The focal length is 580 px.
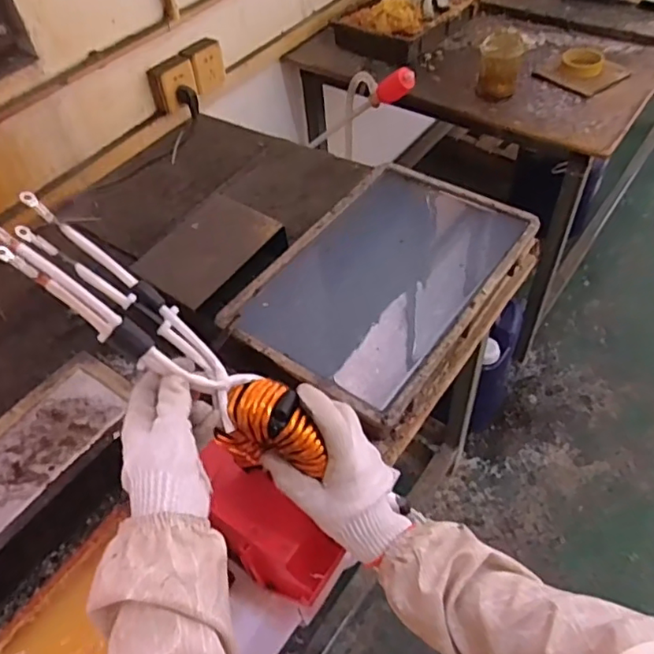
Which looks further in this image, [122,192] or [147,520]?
[122,192]

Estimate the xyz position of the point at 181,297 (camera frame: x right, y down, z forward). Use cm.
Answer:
(-21.0, -4.3, 83.4)

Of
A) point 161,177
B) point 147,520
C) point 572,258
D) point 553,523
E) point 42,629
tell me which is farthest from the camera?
point 572,258

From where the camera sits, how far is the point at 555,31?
4.758ft

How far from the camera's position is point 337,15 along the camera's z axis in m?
1.49

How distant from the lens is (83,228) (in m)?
1.04

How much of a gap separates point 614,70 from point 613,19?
28.7 cm

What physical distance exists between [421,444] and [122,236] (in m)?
0.94

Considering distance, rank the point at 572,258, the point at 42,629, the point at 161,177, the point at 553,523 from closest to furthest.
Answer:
1. the point at 42,629
2. the point at 161,177
3. the point at 553,523
4. the point at 572,258

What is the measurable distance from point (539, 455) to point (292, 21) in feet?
4.24

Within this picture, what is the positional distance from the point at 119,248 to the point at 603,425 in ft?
4.25

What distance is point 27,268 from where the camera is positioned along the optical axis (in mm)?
455

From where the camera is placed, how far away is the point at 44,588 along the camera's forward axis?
0.59 m

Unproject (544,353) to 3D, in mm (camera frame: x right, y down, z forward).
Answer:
(646, 78, 1712)

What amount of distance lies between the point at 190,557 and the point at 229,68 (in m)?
1.19

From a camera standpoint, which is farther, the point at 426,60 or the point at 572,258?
the point at 572,258

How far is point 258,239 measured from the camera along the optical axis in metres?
0.88

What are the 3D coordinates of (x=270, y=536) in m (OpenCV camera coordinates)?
(-0.054, 0.200, 0.550)

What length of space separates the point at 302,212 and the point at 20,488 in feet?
2.19

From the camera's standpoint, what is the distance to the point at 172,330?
1.658 feet

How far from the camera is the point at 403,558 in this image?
0.47 m

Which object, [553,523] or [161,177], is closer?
[161,177]

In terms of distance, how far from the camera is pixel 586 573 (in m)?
1.35
